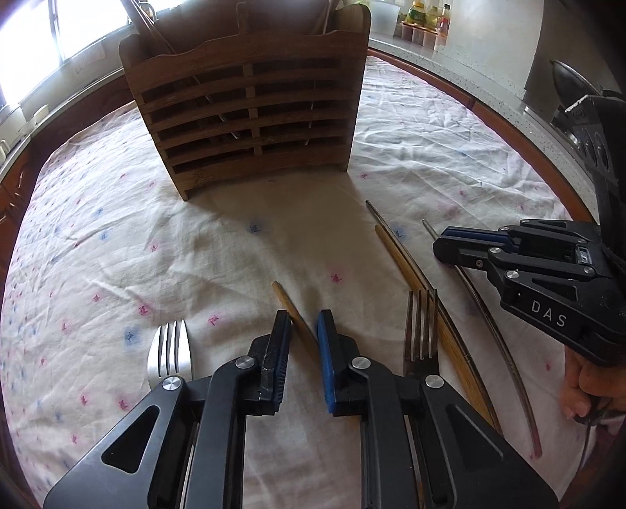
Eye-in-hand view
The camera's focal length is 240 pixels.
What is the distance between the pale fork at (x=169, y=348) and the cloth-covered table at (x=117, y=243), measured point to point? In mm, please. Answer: Just about 105 millimetres.
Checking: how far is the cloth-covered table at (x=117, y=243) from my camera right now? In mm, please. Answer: Close to 152 millimetres.
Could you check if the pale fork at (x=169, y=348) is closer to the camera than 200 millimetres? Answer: yes
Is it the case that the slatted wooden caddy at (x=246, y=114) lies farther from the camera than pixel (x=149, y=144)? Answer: no
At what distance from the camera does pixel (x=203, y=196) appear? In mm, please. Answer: It's 174 millimetres away.
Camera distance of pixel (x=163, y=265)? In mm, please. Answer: It's about 143 millimetres away.
